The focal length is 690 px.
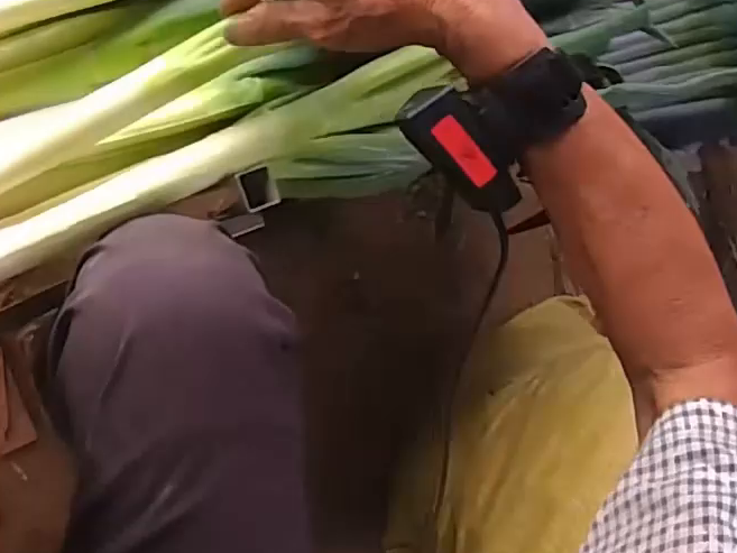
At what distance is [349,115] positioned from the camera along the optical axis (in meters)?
0.448

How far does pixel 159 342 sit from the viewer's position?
0.320 meters

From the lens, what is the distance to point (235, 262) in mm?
352

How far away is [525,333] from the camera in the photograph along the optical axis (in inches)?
44.10

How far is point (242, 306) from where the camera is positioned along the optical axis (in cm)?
34.4
